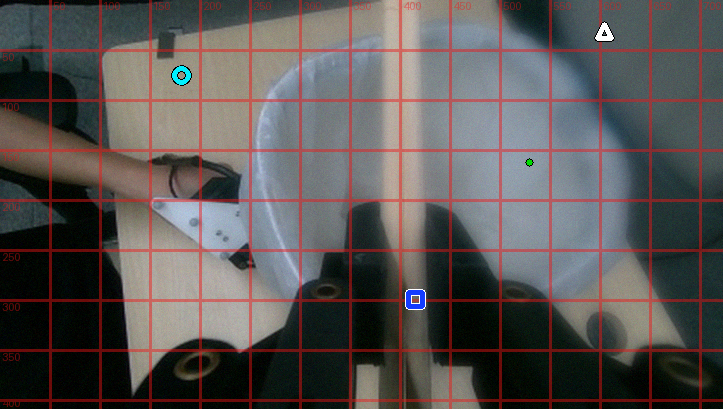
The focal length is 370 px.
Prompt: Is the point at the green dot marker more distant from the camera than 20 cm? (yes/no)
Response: Yes.

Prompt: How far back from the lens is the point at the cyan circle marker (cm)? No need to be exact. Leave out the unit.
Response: 51

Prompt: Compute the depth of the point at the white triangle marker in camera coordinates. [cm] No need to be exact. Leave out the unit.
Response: 21

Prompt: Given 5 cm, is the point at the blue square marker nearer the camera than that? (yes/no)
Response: No.

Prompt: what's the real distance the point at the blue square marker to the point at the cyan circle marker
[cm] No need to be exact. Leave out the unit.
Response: 53

